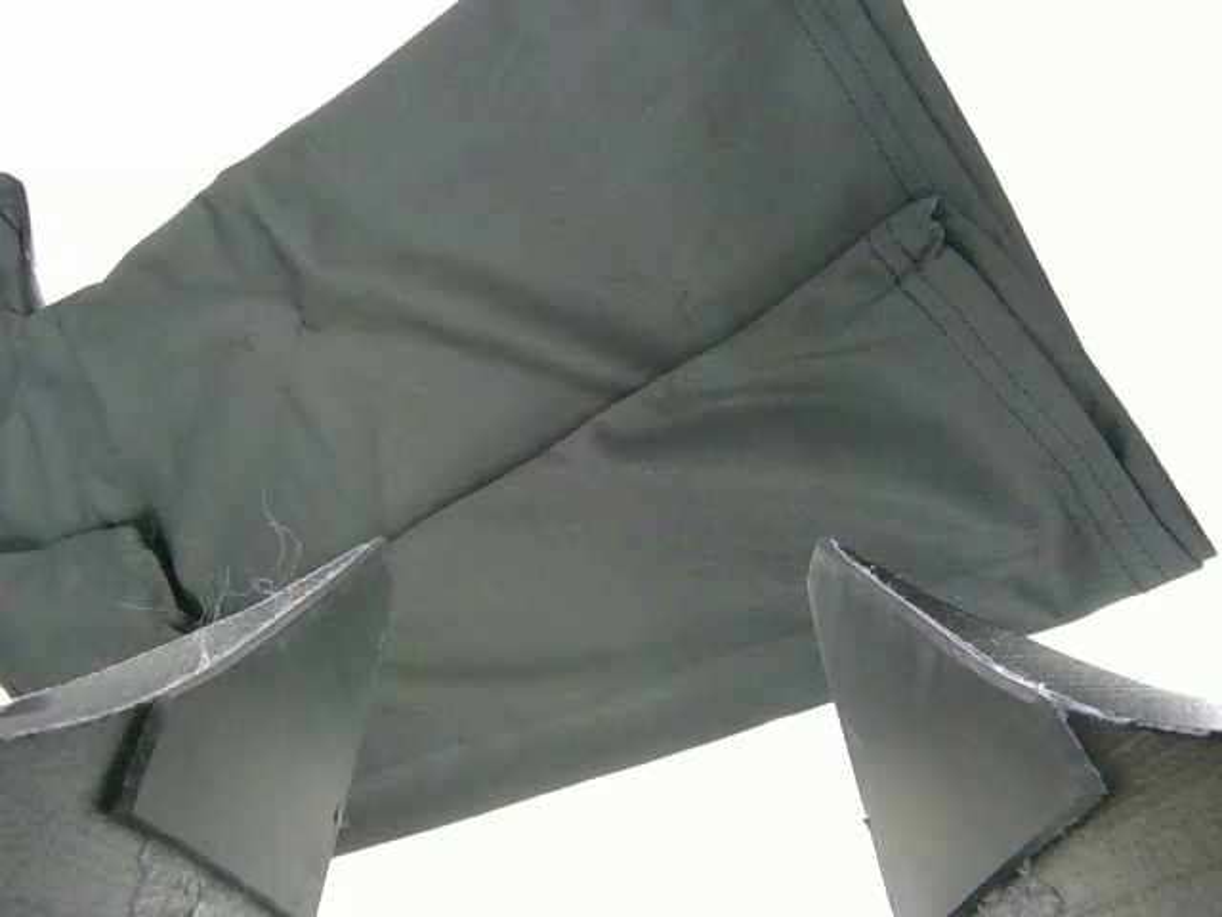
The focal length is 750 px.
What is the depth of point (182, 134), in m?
0.318
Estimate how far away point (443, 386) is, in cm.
28.9
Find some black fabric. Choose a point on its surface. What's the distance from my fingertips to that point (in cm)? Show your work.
Where the fingertips would meet: pixel (598, 565), depth: about 14.9 cm
Black fabric: pixel (625, 300), depth: about 25.3 cm
Ahead = object depth - fingertip depth = 25.3 - 14.9 = 10.4 cm
Right of the fingertips: about 0.8 cm
Down from the fingertips: about -7.5 cm
Straight-line distance = sqrt(ahead^2 + right^2 + down^2) = sqrt(10.4^2 + 0.8^2 + (-7.5)^2) = 12.8 cm
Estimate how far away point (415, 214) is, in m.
0.279
